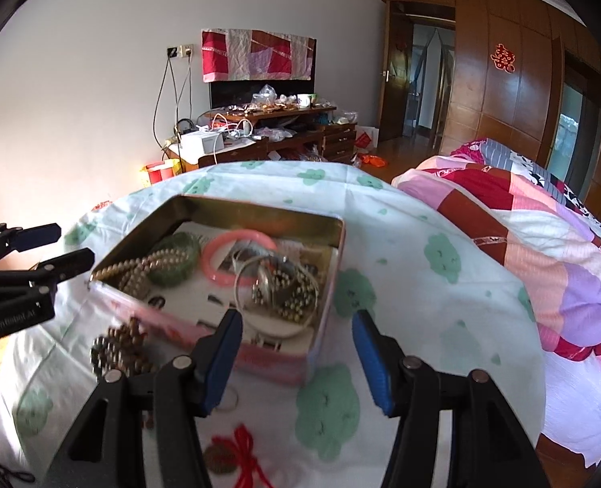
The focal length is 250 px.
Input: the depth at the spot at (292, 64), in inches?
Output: approx. 57.2 inches
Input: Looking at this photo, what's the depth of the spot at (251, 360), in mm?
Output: approx. 132 millimeters
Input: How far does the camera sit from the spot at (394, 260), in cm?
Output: approx. 24.4 centimeters
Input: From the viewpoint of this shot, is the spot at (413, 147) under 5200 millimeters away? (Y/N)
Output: Y
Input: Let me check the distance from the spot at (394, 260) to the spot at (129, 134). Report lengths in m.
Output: approx. 1.539 meters
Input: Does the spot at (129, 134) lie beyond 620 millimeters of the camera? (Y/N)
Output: Y
